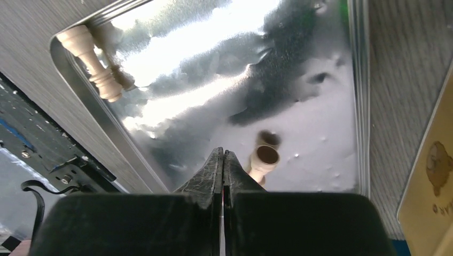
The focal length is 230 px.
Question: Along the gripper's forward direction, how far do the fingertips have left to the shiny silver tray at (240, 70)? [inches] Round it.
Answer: 1

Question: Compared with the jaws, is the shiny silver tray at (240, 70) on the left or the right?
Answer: right

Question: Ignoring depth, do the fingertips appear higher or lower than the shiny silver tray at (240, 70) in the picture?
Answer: lower

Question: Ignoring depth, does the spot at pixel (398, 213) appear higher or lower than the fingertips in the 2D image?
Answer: lower

